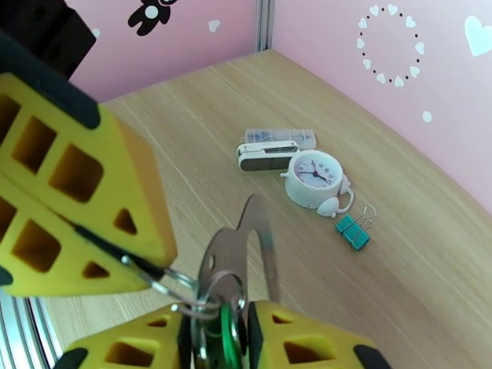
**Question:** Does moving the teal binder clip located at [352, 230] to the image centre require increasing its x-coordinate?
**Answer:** No

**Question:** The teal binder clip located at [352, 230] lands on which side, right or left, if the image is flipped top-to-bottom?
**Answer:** Right

